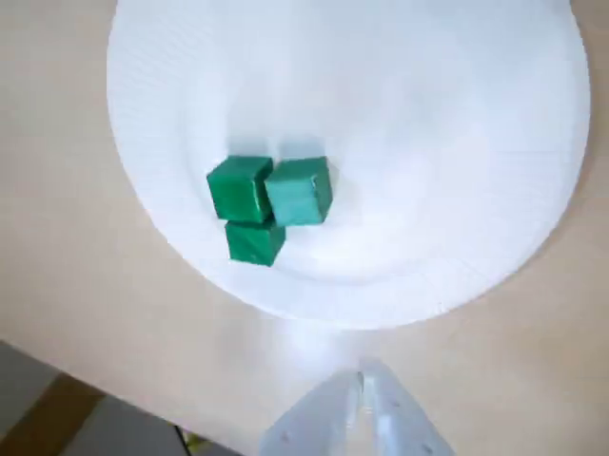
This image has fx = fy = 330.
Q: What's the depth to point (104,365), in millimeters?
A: I'd estimate 317 mm.
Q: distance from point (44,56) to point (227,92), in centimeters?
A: Around 8.5 cm, point to point.
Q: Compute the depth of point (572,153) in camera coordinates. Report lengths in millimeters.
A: Depth: 111 mm.
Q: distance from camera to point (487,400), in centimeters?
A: Roughly 21.6 cm.
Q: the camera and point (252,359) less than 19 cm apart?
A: No.
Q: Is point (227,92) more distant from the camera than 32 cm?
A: No.
